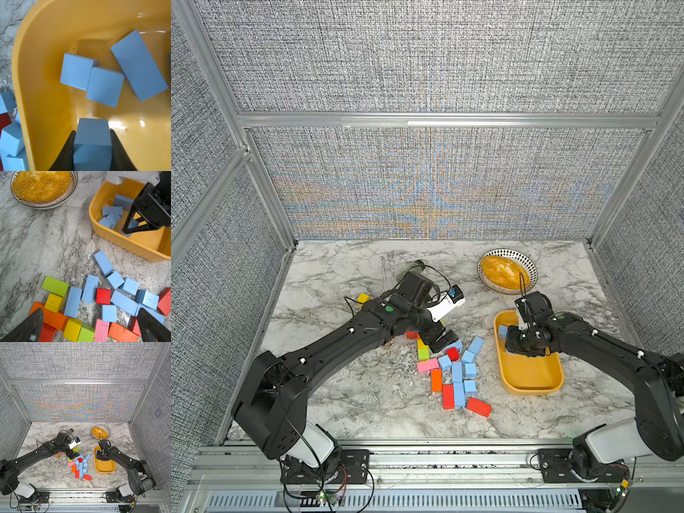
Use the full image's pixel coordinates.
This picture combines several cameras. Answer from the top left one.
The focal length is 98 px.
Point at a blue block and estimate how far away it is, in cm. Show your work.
Location: (92, 141)
Endpoints: (73, 144), (112, 145)
Apparent span = sqrt((112 - 73)**2 + (145 - 144)**2) = 39 px
Real span ~ 2.8 cm
Depth = focal length * real span / apparent span = 98 * 2.8 / 39 = 7.0 cm
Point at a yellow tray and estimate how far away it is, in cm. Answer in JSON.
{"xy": [47, 41], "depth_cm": 8.0}
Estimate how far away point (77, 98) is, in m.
0.129
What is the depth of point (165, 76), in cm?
10.5
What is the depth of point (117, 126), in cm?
12.3
